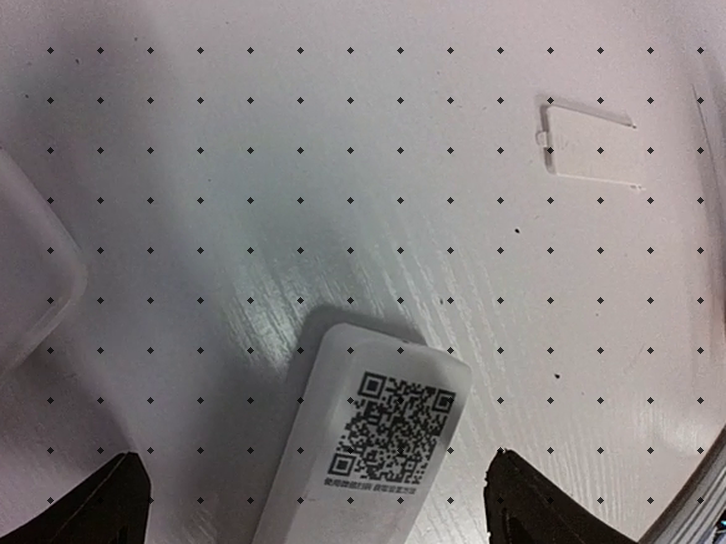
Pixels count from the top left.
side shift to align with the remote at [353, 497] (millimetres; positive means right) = 9
